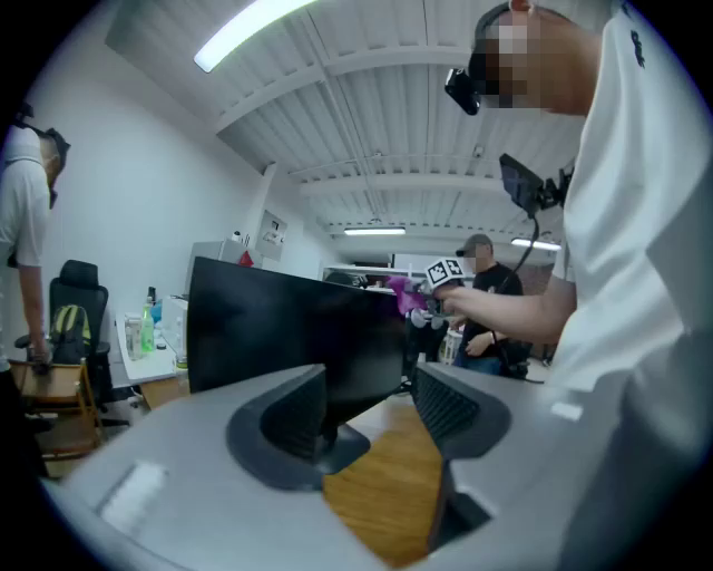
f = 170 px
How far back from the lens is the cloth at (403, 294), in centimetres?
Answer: ~54.1 centimetres
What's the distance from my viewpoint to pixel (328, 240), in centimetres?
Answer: ~381.9 centimetres
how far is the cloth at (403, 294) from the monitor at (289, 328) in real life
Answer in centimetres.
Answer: ~37.9 centimetres
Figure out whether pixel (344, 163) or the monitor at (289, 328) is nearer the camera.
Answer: the monitor at (289, 328)
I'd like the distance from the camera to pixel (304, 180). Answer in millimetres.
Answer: ~2258 millimetres
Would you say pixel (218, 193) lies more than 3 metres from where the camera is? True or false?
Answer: false
